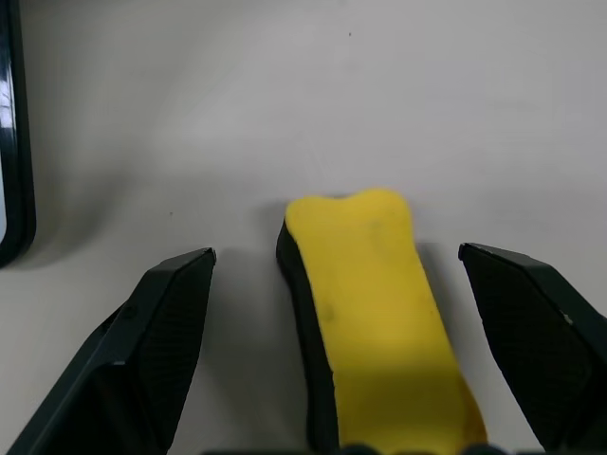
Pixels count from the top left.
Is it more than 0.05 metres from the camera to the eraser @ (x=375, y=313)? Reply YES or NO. YES.
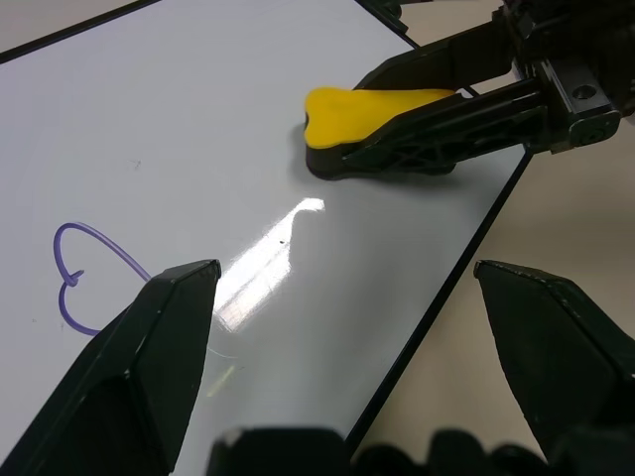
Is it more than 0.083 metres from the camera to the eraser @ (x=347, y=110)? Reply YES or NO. YES.
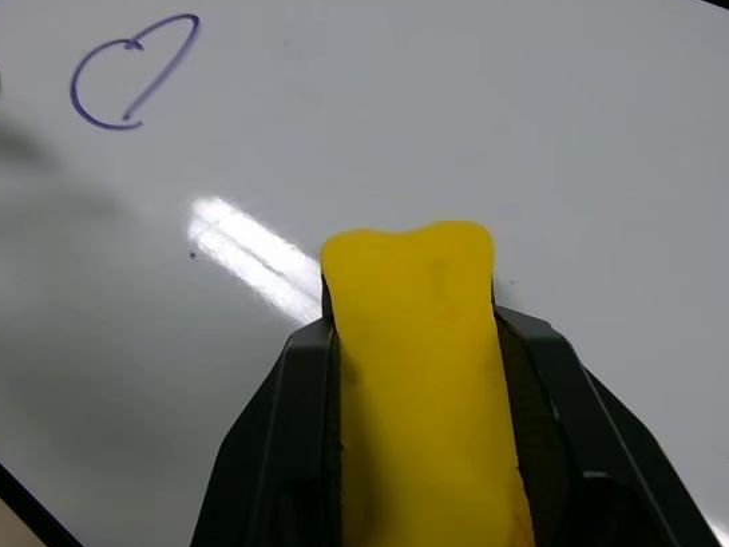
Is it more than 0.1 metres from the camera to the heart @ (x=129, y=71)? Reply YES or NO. YES.
